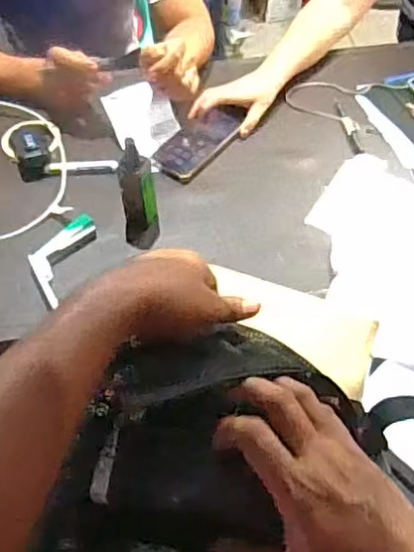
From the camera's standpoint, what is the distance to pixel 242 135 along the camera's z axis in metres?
0.997

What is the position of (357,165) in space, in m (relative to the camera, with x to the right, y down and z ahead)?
(0.227, -0.169, 0.955)

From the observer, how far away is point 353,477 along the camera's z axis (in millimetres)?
436

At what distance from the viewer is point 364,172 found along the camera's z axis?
948 millimetres

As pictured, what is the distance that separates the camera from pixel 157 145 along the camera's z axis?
1.010 metres

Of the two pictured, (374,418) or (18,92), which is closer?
(374,418)

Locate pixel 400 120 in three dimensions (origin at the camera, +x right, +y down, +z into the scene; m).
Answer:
(0.305, -0.247, 0.998)

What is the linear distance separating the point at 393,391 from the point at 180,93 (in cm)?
48.4

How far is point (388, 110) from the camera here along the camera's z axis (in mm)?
1014

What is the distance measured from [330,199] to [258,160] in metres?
0.129

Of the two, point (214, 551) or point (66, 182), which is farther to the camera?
point (66, 182)

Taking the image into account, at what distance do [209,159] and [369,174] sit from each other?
24.1 centimetres

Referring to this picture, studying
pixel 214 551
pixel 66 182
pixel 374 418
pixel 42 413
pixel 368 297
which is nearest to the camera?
pixel 42 413

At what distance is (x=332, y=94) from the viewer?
1.043 metres

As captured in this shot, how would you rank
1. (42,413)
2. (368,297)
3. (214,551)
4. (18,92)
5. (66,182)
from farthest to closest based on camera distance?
(18,92) → (66,182) → (368,297) → (214,551) → (42,413)

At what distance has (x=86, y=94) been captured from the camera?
3.265 feet

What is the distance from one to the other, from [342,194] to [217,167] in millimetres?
190

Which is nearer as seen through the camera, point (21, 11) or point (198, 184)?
point (198, 184)

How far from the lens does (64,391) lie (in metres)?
0.399

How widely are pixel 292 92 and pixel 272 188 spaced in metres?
0.213

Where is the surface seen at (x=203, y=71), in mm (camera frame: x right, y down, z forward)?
(-7, -348, 1053)

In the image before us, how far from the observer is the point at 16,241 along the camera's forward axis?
900 mm

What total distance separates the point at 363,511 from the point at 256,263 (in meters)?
0.475
